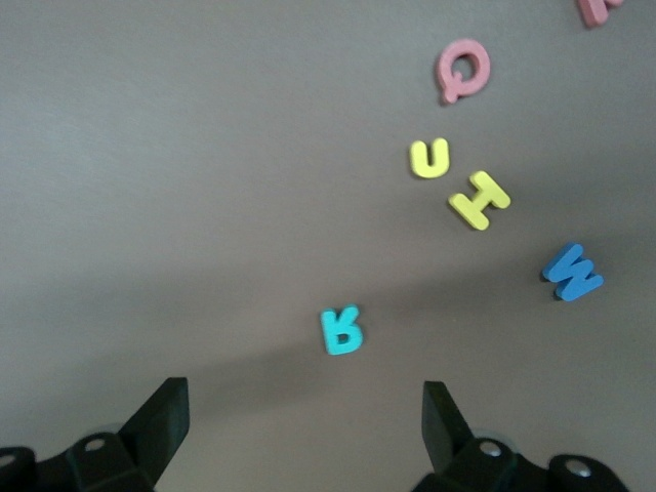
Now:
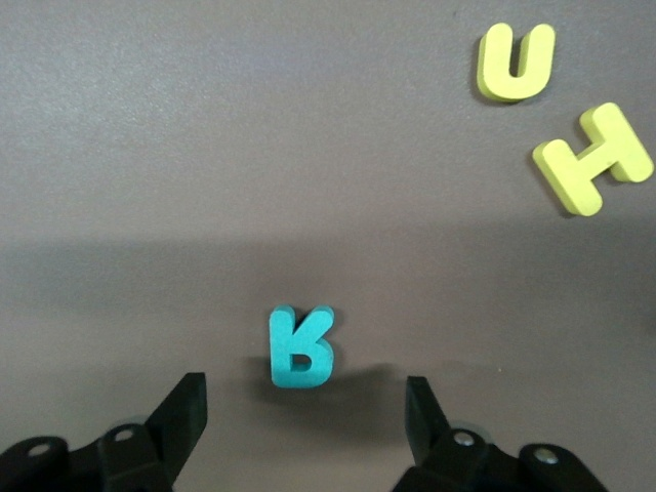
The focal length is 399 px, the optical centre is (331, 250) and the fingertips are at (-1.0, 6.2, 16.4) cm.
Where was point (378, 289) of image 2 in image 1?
[380, 289]
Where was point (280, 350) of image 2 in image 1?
[329, 333]
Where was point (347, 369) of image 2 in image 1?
[370, 337]
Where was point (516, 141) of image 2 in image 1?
[438, 196]
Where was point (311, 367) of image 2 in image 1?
[349, 340]
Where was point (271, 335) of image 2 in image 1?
[323, 326]
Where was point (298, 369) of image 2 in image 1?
[342, 342]
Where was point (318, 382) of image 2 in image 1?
[355, 348]
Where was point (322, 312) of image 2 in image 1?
[351, 307]
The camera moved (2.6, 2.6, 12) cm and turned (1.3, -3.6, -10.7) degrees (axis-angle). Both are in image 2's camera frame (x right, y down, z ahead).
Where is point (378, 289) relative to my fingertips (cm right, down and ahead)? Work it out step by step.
Same point in image 1: (380, 289)
Lens distortion: small
Without the rotation = (380, 289) rotated by (-1.3, 3.6, 10.7) degrees = (397, 309)
Shift in y = 309 - 289 = 20 px
Pixels from centre = 309 - 250 = 59 px
Depth = (focal length · move down - pixels from centre · move ahead) / shift = (399 · 2.6 - 59 · 12) / 20 = (1037.4 - 708) / 20 = 329.4 / 20 = 16.5 cm
Right of the camera = (x - centre x) · depth / focal length = (378 - 331) · 16.5 / 399 = 1.9 cm
Down from the camera = (y - centre y) · depth / focal length = (289 - 250) · 16.5 / 399 = 1.6 cm
Offset = (right, down, depth) - fingertips = (1.9, 1.6, 16.5) - (-1.0, 6.2, 16.4) = (2.9, -4.6, 0.1) cm
Would closing now pinch that exact spot? no
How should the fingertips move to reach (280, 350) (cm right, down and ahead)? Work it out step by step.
Same point in image 1: (329, 333)
Lens distortion: small
Without the rotation = (329, 333) rotated by (-1.3, 3.6, 10.7) degrees = (338, 343)
Shift in x = 338 - 280 = 58 px
Pixels from centre = 338 - 331 = 7 px
Depth = (focal length · move right - pixels from centre · move ahead) / shift = (399 · 2.6 - 7 · 12) / 58 = (1037.4 - 84) / 58 = 953.4 / 58 = 16.4 cm
Right of the camera = (x - centre x) · depth / focal length = (280 - 331) · 16.4 / 399 = -2.1 cm
Down from the camera = (y - centre y) · depth / focal length = (350 - 250) · 16.4 / 399 = 4.1 cm
Offset = (right, down, depth) - fingertips = (-2.1, 4.1, 16.4) - (-1.0, 6.2, 16.4) = (-1.1, -2.1, 0.0) cm
Would closing now pinch that exact spot? no
